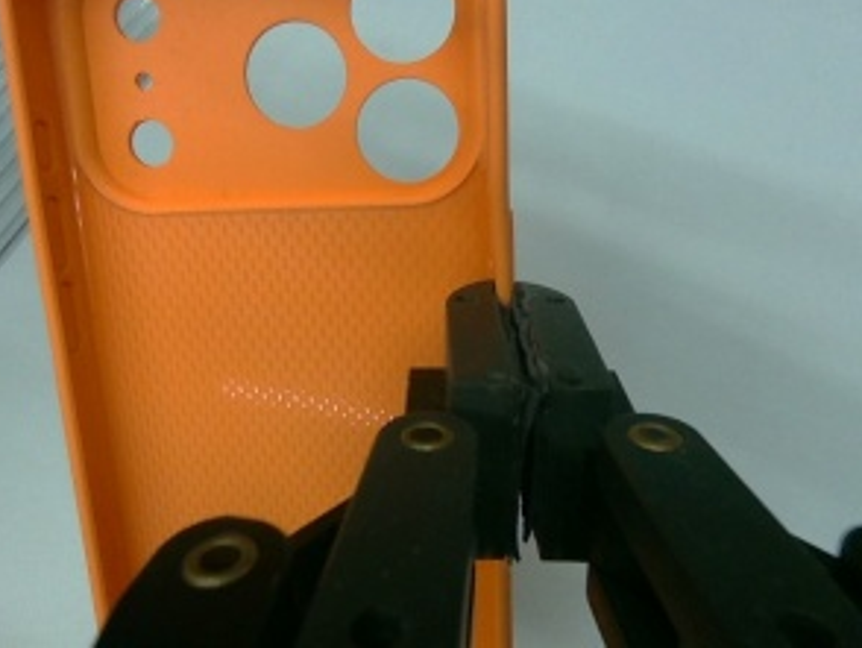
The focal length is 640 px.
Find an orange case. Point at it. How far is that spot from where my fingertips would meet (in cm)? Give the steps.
Where the fingertips would meet: pixel (500, 332), depth: about 11.2 cm
Orange case: pixel (250, 268), depth: about 9.3 cm
Forward = object depth - fingertip depth = 9.3 - 11.2 = -1.9 cm
Right of the fingertips: about -3.8 cm
Down from the fingertips: about -1.0 cm
Total distance = sqrt(forward^2 + right^2 + down^2) = sqrt((-1.9)^2 + (-3.8)^2 + (-1.0)^2) = 4.4 cm
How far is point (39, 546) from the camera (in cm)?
20.8
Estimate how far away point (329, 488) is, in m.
0.101
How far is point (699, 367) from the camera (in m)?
0.193
